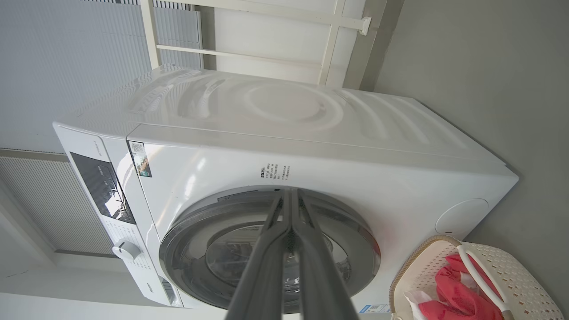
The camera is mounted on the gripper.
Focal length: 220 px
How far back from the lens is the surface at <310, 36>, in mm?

1148 millimeters

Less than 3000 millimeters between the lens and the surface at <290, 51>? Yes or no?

Yes

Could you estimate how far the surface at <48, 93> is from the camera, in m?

1.219 meters

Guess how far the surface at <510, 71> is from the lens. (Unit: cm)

44.6 centimeters

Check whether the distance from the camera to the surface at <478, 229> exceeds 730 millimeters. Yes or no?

No

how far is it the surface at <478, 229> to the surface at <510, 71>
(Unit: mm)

356 millimeters

